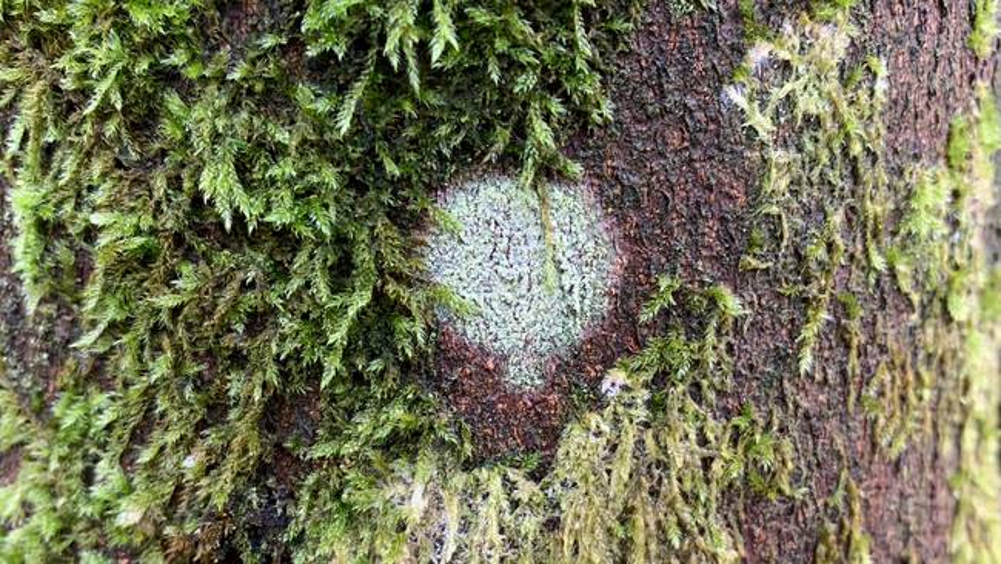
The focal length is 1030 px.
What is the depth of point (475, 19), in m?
0.186
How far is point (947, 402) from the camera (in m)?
0.248
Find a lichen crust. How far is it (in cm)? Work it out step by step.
Position in the image: (522, 270)
Edges: (495, 176), (544, 379)
Span in the image = √((544 - 495)² + (379 - 176)²) = 209 px
True span ≈ 4.1 cm
Distance from the camera = focal length × true span / span in the image = 1030 × 4.1 / 209 = 20.2 cm
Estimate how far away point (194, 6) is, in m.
0.195
